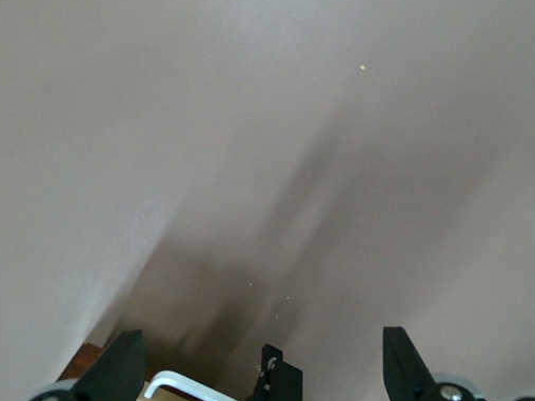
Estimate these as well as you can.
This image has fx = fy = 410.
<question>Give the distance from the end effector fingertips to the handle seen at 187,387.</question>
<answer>About 27.5cm straight-line.</answer>
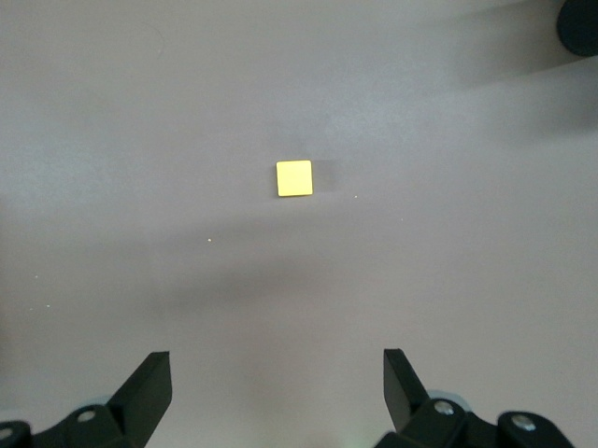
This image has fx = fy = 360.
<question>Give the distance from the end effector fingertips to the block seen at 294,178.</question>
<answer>About 38.4cm straight-line.</answer>
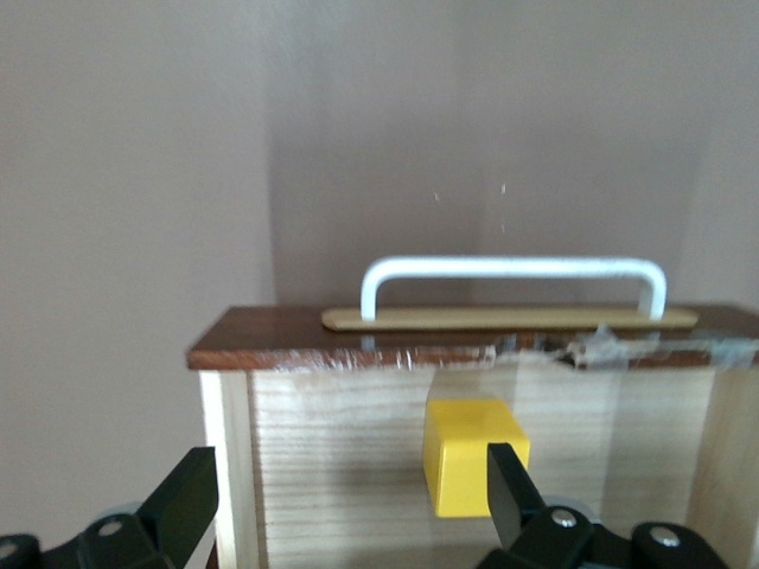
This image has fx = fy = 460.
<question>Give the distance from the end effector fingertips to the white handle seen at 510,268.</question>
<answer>About 12.5cm straight-line.</answer>
